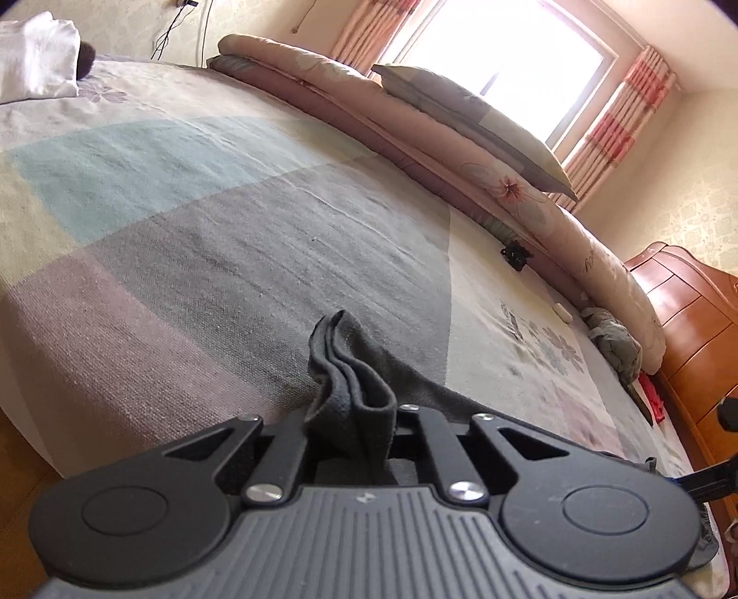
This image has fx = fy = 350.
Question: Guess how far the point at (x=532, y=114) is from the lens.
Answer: about 216.4 cm

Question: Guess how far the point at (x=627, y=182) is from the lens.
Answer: about 202.2 cm

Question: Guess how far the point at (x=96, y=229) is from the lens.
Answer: about 16.2 cm

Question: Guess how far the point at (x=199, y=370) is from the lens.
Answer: about 14.7 cm

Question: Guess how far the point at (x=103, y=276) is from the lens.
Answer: about 14.5 cm

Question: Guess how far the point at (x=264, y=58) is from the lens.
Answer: about 82.8 cm

